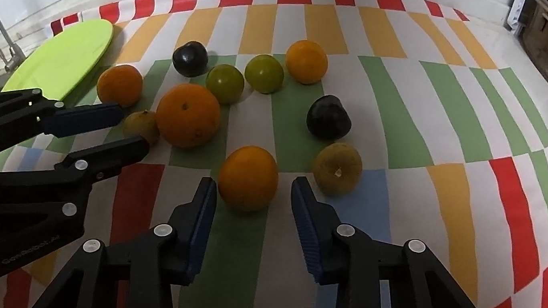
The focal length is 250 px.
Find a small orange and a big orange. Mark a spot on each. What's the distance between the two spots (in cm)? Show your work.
Small orange: pixel (247, 177), depth ≈ 10.8 cm
Big orange: pixel (189, 115), depth ≈ 13.9 cm
Offset in the image plane ≈ 4.4 cm
Depth offset = 13.9 − 10.8 = 3.1 cm
Straight-line distance = √(offset in the image plane² + depth offset²) = √(4.4² + 3.1²) = 5.4 cm
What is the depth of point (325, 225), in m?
0.080
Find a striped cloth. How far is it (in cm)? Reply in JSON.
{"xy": [402, 98], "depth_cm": 17.1}
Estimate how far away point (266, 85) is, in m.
0.176
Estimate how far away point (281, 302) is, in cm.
9.5
